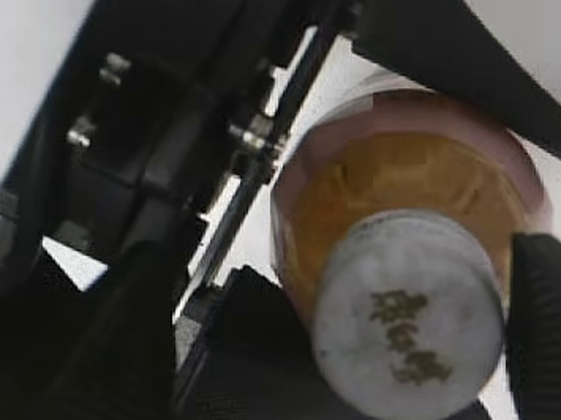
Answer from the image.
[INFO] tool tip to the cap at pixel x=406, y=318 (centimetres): 1.4
